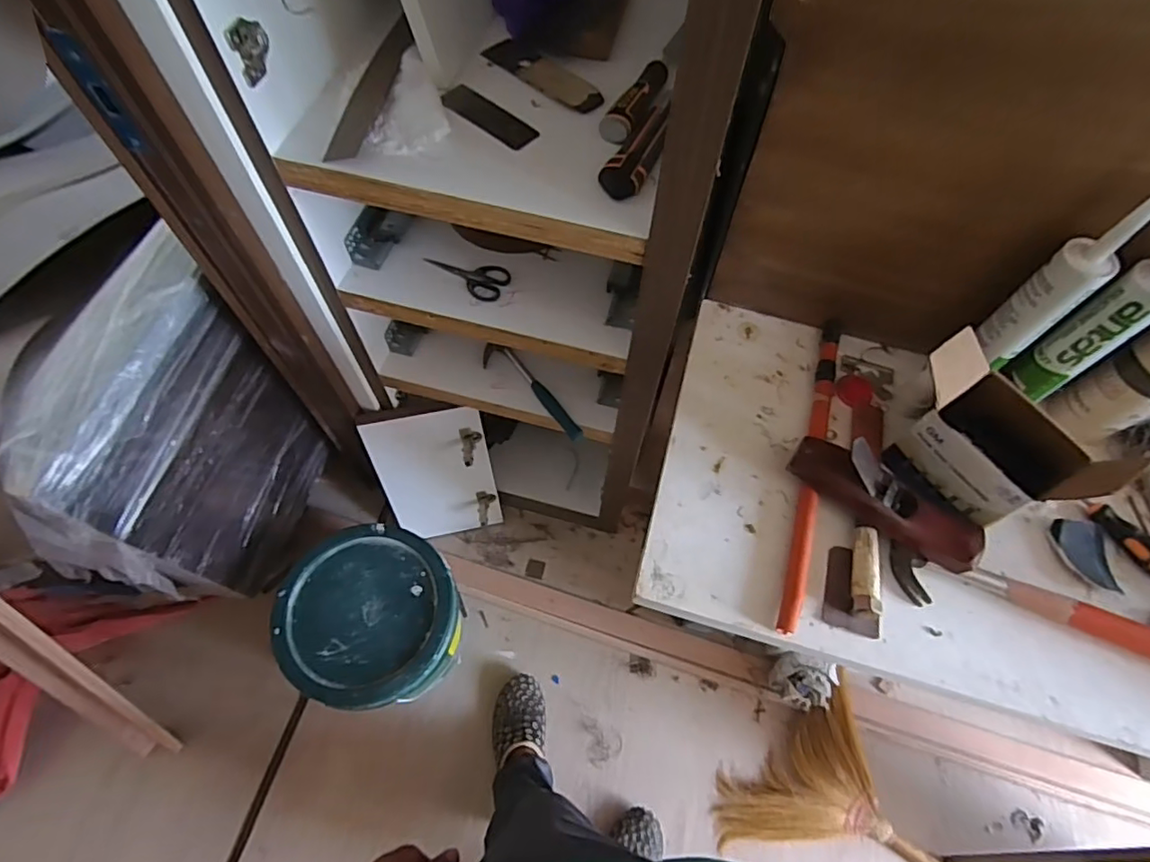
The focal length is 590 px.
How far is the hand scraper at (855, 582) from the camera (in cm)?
58.9
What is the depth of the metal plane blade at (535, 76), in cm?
72.9
